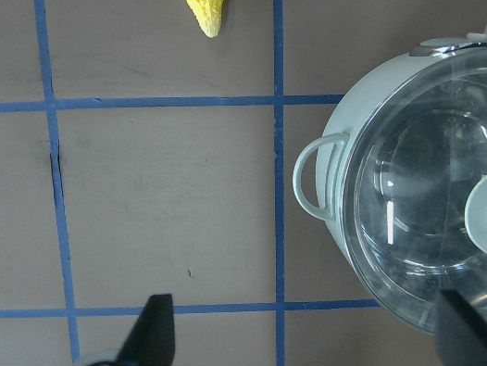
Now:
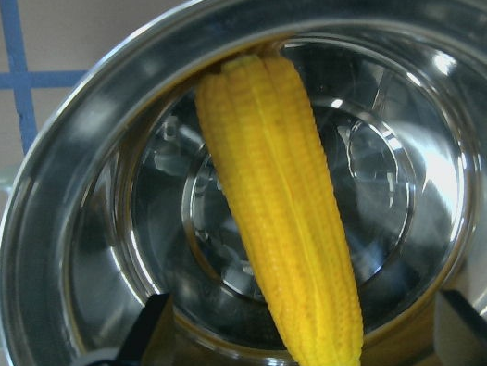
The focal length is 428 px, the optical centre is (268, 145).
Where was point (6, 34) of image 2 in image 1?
[275, 75]
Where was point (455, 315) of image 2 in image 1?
on the gripper
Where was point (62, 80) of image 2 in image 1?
[301, 100]
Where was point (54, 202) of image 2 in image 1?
[366, 145]
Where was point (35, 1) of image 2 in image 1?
[293, 57]
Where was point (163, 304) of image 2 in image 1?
on the gripper
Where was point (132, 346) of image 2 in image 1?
on the gripper
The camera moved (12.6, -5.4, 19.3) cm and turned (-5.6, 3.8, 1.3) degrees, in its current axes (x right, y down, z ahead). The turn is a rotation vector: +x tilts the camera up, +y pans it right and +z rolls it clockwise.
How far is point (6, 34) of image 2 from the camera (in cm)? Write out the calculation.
Match in image 1: (275, 75)
Lens distortion: small
Without the rotation = (275, 75) rotated by (5.6, -3.8, -1.3) degrees = (244, 31)
Disparity in x = 244 − 6 = 238 px
Pixels from centre = 244 − 268 = -24 px
Depth = (focal length × move right − pixels from centre × move ahead) / disparity = (428 × 12.6 − (-24) × 19.3) / 238 = (5392.8 − (-463.2)) / 238 = 5856 / 238 = 24.6 cm
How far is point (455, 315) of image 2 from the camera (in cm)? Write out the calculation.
Match in image 1: it moves with the camera, so can't triangulate
Depth ≈ 12.9 cm
